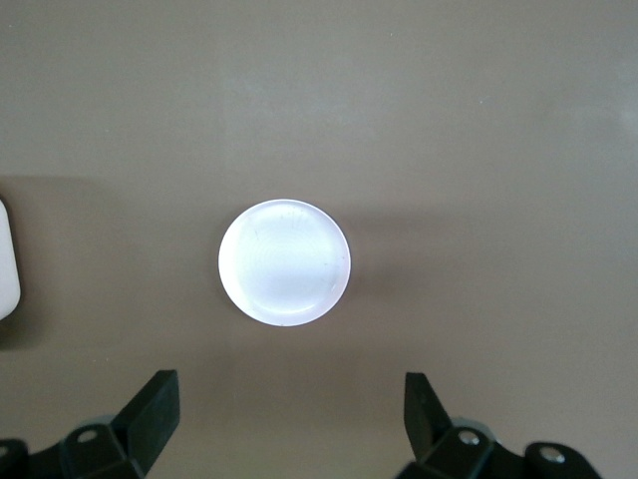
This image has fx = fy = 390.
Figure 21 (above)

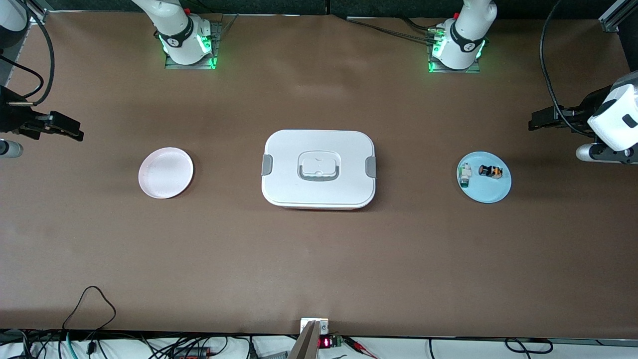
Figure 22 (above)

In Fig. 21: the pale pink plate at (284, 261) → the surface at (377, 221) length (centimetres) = 14
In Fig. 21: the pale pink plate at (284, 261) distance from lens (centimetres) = 56
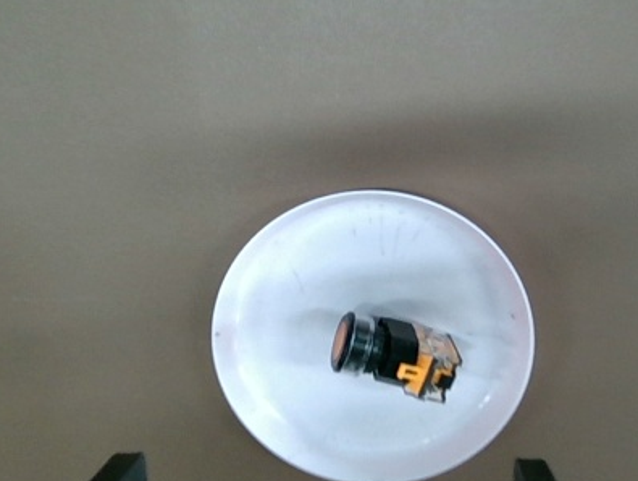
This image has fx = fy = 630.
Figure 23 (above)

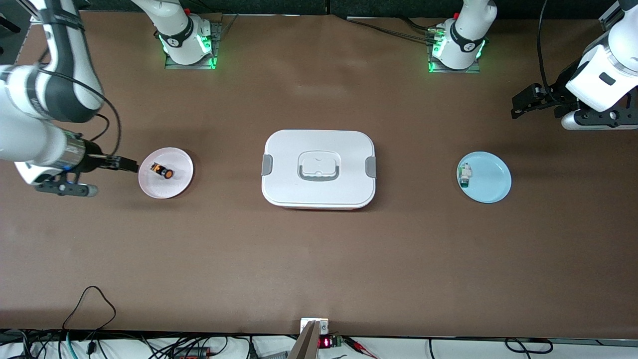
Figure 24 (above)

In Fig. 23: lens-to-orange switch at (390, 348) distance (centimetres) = 34
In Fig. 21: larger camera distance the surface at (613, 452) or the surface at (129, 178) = surface at (613, 452)
